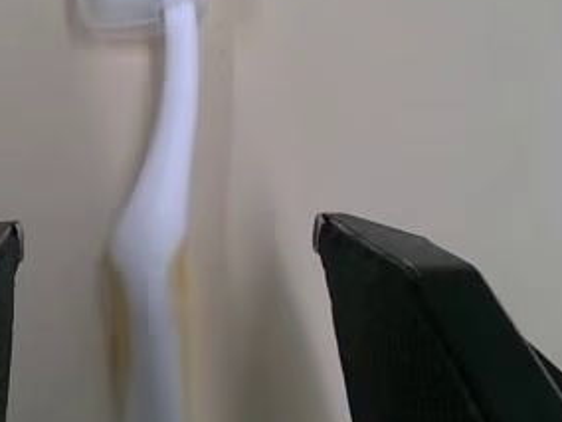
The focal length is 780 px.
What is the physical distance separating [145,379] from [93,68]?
62mm

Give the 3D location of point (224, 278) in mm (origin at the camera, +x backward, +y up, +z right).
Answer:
(-128, -11, -9)

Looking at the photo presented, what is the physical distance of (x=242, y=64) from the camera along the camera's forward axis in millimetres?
146

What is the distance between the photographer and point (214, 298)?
0.413 feet

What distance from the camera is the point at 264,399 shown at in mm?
118

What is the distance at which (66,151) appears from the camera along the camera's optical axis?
0.137 m

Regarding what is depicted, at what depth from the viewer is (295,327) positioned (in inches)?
4.90

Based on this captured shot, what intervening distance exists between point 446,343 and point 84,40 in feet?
0.333

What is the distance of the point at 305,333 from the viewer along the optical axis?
0.124 metres

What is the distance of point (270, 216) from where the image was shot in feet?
0.440

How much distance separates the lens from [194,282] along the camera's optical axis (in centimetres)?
12.7

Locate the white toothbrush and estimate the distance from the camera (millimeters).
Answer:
(161, 155), 131 millimeters

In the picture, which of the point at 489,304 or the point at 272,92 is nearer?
the point at 489,304

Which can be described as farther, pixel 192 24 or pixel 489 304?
pixel 192 24

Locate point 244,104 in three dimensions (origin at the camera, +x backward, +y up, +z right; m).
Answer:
(-0.143, 0.020, -0.007)

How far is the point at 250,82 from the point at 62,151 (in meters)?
0.037
